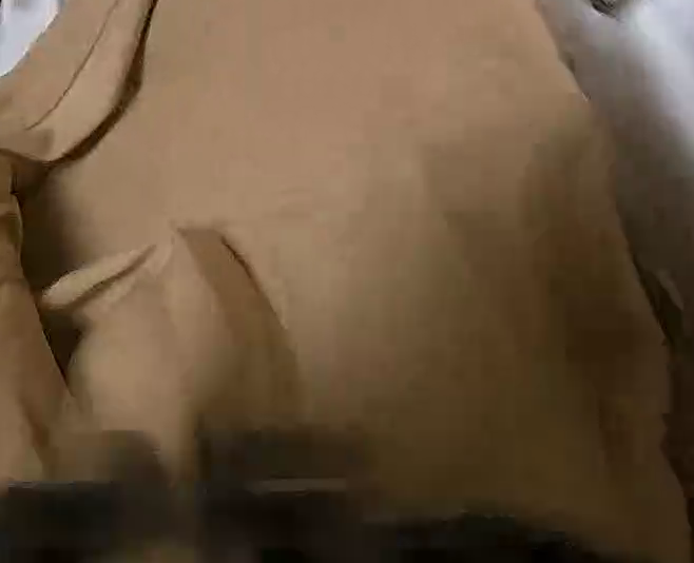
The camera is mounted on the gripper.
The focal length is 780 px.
Which is nearest the camera out of the tan garment located at (351, 125) and point (585, 240)? Format: JSON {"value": "point (585, 240)"}
What's the depth of point (486, 170) in this frame? Give it in cm. Format: JSON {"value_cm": 14.6}
